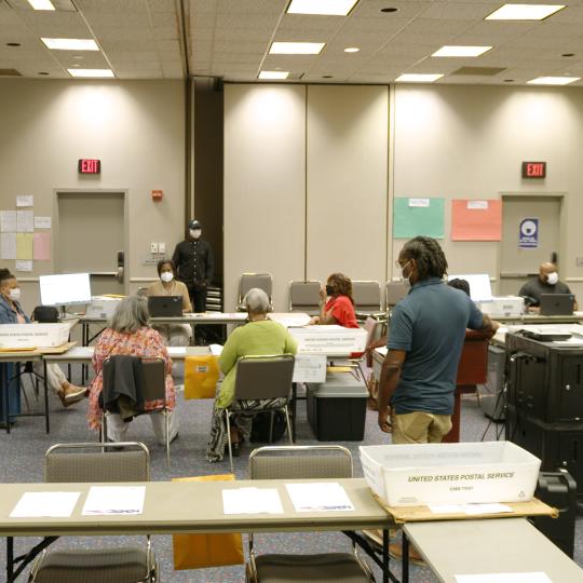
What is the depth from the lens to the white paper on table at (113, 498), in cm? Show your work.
Edges: (84, 500), (145, 500)
True size parallel to the image plane ≈ 21.0 cm
Size in the image = 145 − 84 = 61 px
Focal length ≈ 790 px
Distance from the camera = focal length × true size ÷ size in the image = 790 × 21.0 ÷ 61 = 272.0 cm
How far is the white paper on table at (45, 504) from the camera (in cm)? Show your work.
Edges: (15, 505), (76, 504)
True size parallel to the image plane ≈ 21.2 cm
Size in the image = √((76 − 15)² + (505 − 504)²) = 61 px
Distance from the camera = focal length × true size ÷ size in the image = 790 × 21.2 ÷ 61 = 274.6 cm
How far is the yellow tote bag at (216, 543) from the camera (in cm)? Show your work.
Edges: (208, 475), (208, 568)
True size parallel to the image plane ≈ 35.2 cm
Size in the image = 568 − 475 = 93 px
Distance from the camera = focal length × true size ÷ size in the image = 790 × 35.2 ÷ 93 = 299.0 cm
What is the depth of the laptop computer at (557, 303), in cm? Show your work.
Edges: (539, 304), (576, 304)
True size parallel to the image plane ≈ 40.9 cm
Size in the image = 576 − 539 = 37 px
Distance from the camera = focal length × true size ÷ size in the image = 790 × 40.9 ÷ 37 = 873.3 cm
